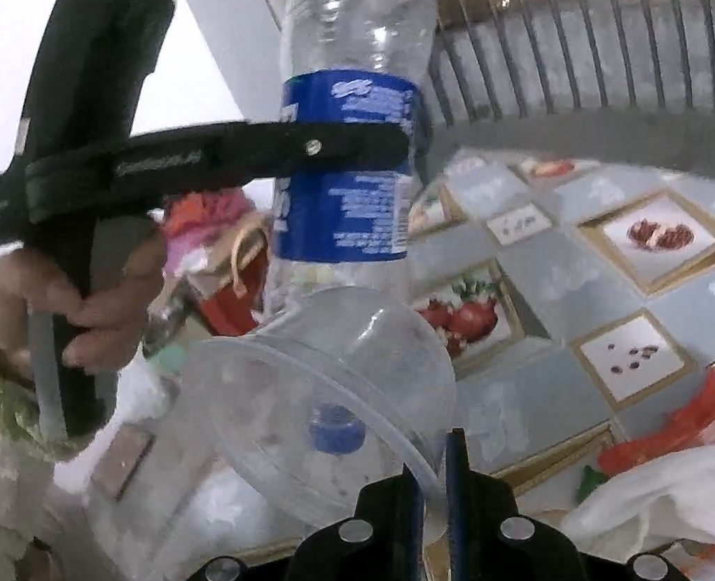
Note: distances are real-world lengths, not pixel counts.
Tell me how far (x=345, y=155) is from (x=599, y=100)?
222.3 cm

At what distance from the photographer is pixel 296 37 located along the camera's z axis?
0.506 feet

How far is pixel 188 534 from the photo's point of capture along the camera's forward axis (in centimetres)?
28.4

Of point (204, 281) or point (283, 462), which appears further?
point (204, 281)

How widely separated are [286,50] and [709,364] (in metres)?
0.295

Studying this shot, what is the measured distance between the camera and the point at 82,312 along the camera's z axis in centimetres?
15.6

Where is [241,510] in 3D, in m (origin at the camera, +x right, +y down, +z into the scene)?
(-0.091, 0.157, 0.280)

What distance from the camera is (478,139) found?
2048 millimetres

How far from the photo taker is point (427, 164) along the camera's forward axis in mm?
2023

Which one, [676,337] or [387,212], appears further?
[676,337]

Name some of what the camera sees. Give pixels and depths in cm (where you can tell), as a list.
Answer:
- clear cup (324, 412)
- littered table (576, 370): 25.4 cm

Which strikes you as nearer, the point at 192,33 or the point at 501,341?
the point at 501,341

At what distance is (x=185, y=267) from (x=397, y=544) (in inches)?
49.06

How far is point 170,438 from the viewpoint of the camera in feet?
3.847

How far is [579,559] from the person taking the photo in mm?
57

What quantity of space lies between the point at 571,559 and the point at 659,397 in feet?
0.693

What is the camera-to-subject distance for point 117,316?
16.4cm

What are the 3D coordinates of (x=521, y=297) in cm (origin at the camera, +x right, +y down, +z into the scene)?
(13.3, 0.4, 33.4)
